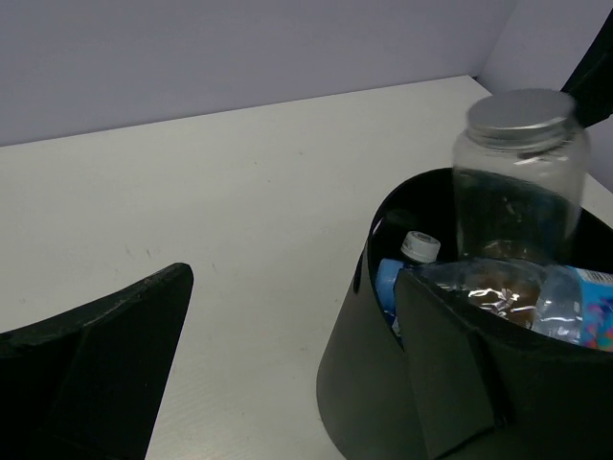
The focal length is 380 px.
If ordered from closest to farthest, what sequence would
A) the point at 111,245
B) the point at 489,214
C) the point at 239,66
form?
the point at 489,214 < the point at 111,245 < the point at 239,66

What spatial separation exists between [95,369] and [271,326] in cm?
36.8

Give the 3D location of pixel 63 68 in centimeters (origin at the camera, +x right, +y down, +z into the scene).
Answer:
(-33.7, -22.9, 51.7)

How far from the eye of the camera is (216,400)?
383mm

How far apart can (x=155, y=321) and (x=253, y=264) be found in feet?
1.228

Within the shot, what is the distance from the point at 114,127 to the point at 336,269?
0.433 metres

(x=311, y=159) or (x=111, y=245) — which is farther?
(x=311, y=159)

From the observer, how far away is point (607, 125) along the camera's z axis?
2.311 feet

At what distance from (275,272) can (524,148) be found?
344mm

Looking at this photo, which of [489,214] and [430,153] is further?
[430,153]

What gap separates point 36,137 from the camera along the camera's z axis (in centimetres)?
57.3

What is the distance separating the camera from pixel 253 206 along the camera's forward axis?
0.550 m

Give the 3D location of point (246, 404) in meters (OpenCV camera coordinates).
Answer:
(-0.062, 0.176, 0.384)

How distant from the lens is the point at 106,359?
87mm

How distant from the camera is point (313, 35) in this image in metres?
0.646

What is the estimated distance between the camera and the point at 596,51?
0.729 feet

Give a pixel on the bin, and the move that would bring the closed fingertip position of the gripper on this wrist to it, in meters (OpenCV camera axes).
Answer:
(363, 383), offset (0.045, 0.085, 0.106)

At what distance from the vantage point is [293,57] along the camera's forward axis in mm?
660
